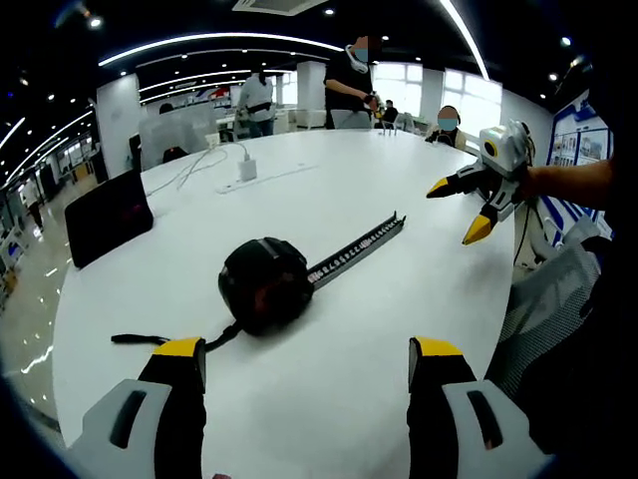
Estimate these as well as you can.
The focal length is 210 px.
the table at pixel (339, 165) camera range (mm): 654
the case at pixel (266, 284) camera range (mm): 168
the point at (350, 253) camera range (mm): 288
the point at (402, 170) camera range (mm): 664
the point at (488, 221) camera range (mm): 214
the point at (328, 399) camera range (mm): 157
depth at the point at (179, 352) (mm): 76
